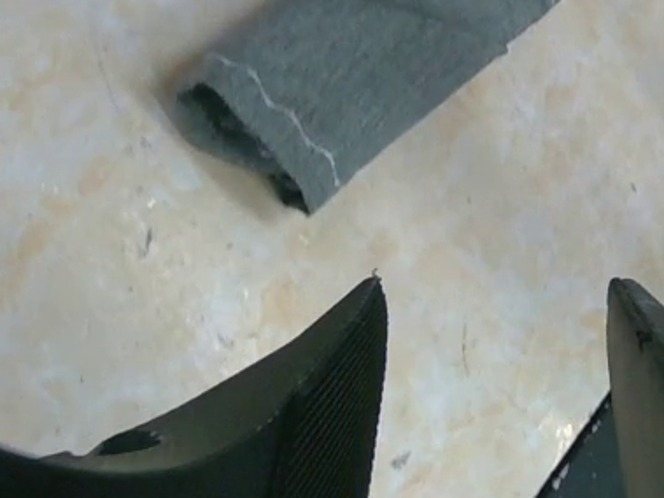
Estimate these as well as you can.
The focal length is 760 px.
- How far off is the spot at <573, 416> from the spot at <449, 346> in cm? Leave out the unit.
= 10
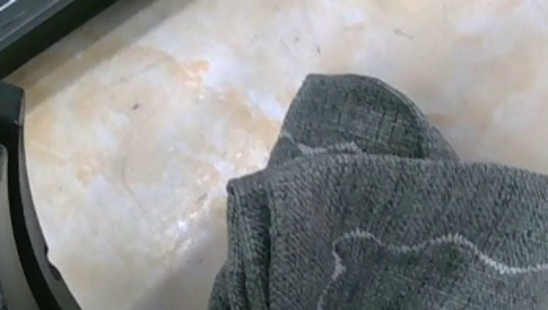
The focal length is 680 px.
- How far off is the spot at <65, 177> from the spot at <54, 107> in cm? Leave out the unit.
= 3
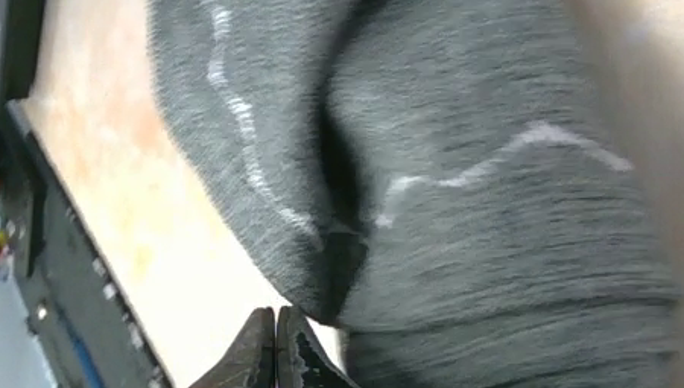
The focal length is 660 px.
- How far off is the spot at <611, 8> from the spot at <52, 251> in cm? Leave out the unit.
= 34
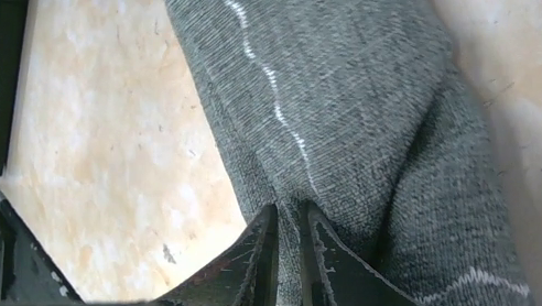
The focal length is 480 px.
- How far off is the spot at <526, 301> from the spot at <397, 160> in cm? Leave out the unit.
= 4
